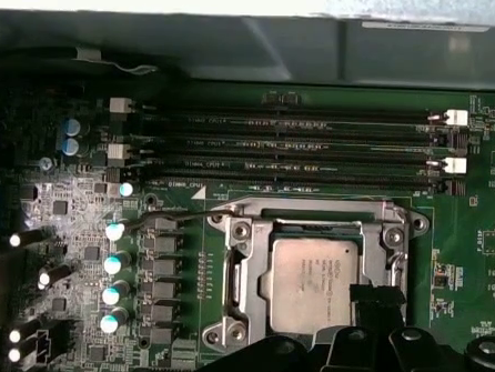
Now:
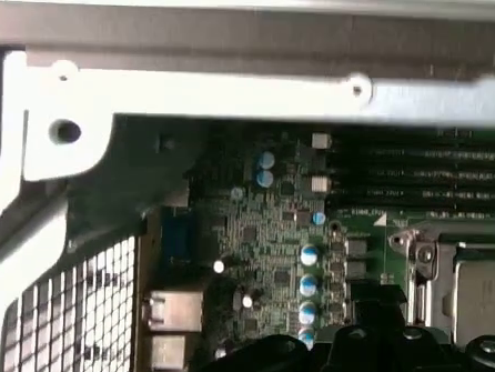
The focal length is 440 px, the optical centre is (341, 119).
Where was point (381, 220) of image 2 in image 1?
[199, 193]
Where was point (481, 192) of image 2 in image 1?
[309, 164]
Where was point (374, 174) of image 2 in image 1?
[192, 144]
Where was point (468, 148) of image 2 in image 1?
[295, 115]
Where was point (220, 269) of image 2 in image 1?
[16, 243]
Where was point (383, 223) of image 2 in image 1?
[202, 197]
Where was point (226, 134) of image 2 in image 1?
[39, 101]
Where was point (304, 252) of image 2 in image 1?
[109, 226]
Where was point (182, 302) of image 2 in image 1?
out of view
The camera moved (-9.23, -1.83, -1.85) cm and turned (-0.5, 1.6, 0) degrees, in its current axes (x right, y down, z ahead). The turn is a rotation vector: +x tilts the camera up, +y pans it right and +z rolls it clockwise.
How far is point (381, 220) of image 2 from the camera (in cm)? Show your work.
Same point in image 1: (199, 193)
Lens distortion: small
With the camera's turn undone = (199, 193) rotated by (0.5, -1.6, 0) degrees = (186, 190)
Disparity in x = 186 - 381 = -195 px
Pixels from centre = 186 - 341 = -155 px
Depth = (focal length * move right - pixels from centre * move ahead) / disparity = (440 * (-9.23) - (-155) * (-1.85)) / (-195) = (-4061.2 - 286.75) / (-195) = -4347.95 / (-195) = 22.3 cm
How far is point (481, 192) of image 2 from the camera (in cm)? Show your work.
Same point in image 1: (309, 164)
Lens distortion: small
With the camera's turn undone = (309, 164) rotated by (0.5, -1.6, 0) degrees = (297, 160)
Disparity in x = 297 - 481 = -184 px
Pixels from centre = 297 - 341 = -44 px
Depth = (focal length * move right - pixels from centre * move ahead) / disparity = (440 * (-9.23) - (-44) * (-1.85)) / (-184) = (-4061.2 - 81.4) / (-184) = -4142.6 / (-184) = 22.5 cm
